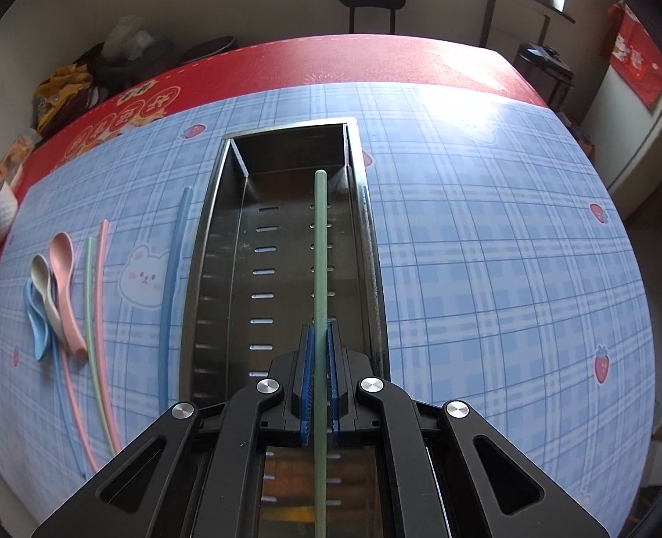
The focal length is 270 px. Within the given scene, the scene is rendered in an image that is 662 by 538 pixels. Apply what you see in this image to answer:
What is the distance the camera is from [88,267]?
179 mm

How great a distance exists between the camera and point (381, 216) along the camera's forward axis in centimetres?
18.0

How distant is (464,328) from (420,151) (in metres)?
0.147

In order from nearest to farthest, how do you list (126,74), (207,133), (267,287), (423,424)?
(423,424), (267,287), (207,133), (126,74)

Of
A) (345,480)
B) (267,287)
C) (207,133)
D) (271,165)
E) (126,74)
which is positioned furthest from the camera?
(126,74)

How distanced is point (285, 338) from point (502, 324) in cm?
13.6

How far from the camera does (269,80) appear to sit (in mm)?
272

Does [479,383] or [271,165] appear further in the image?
[271,165]

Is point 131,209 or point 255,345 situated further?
point 131,209

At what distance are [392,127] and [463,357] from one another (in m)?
0.198

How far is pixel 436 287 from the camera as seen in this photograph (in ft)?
0.520

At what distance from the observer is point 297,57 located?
29.9 cm

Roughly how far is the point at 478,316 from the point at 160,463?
0.170 m

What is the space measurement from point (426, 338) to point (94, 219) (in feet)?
1.070

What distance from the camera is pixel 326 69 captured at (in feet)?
0.901

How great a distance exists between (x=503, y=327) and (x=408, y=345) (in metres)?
0.066

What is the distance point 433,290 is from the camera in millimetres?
158

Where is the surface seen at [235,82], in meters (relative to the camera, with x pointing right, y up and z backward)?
(-0.122, 0.245, -0.279)

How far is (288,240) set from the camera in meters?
0.176

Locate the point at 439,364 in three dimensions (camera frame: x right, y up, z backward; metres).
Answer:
(0.063, -0.054, -0.140)

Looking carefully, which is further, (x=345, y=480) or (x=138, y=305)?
(x=138, y=305)

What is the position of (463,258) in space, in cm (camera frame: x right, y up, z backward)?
(8.8, 0.7, -16.5)

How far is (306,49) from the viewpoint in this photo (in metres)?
0.311
